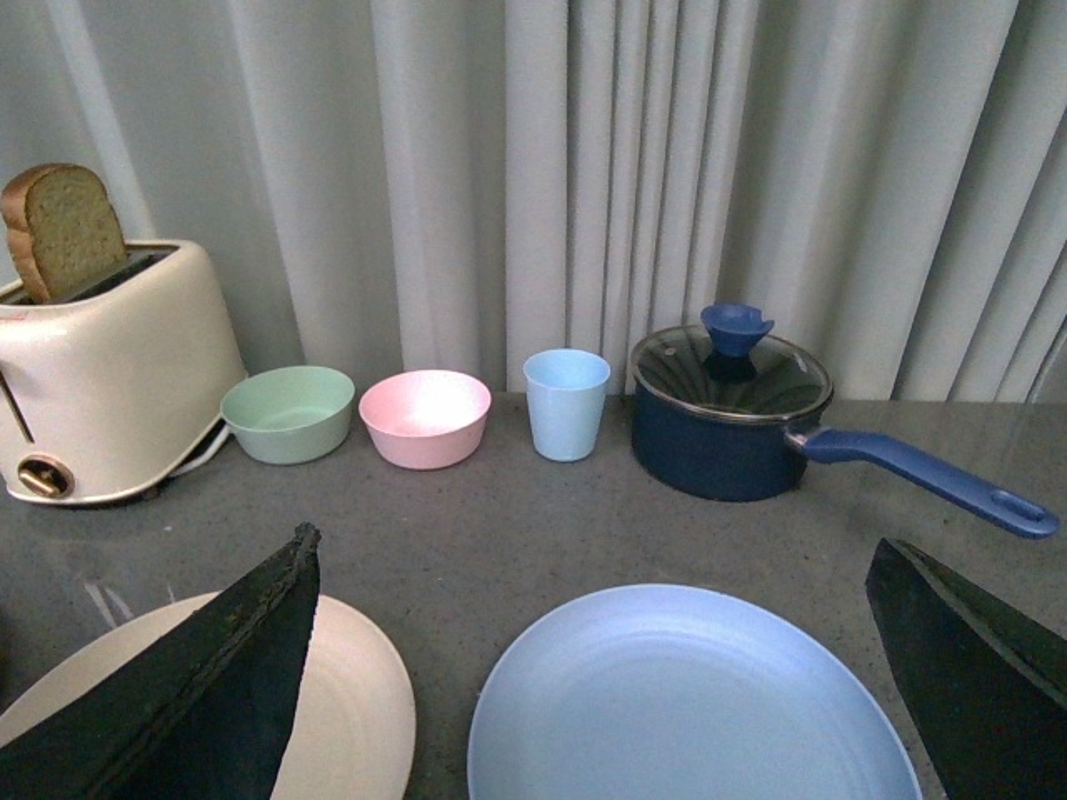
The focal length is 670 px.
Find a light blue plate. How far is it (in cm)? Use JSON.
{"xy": [692, 709], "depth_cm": 38.1}
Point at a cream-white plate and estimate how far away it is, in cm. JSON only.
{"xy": [359, 700], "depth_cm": 37.1}
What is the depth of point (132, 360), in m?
0.514
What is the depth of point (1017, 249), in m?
0.624
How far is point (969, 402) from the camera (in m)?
0.712
